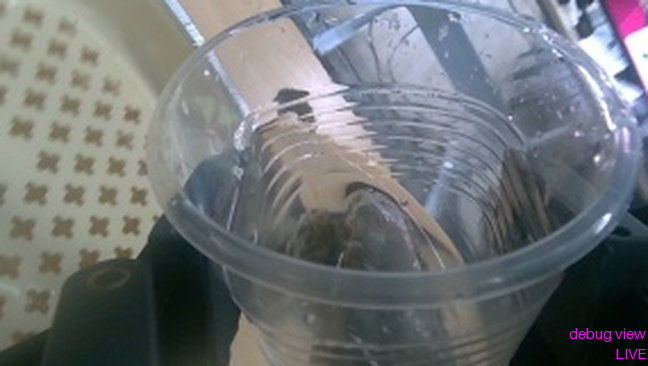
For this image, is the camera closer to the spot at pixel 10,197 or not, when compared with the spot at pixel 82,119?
yes
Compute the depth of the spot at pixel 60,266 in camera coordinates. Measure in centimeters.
14.9 centimeters
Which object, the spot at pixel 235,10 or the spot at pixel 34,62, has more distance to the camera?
the spot at pixel 235,10
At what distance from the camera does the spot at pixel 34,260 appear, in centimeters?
14.4 centimeters
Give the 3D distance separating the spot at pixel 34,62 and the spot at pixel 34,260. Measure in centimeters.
6.5 centimeters
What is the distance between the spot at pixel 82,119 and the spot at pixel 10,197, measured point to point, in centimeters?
3.7 centimeters
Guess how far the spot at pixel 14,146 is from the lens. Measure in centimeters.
14.8 centimeters
